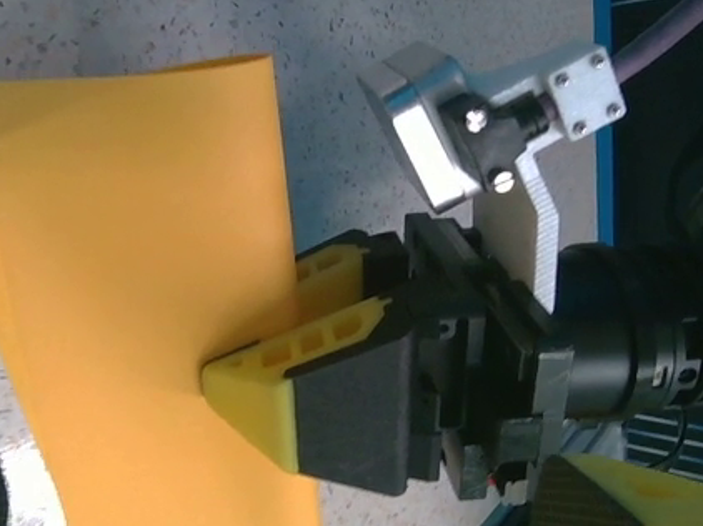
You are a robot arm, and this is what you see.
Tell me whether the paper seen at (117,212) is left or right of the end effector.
Left
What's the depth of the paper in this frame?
18.4 centimeters
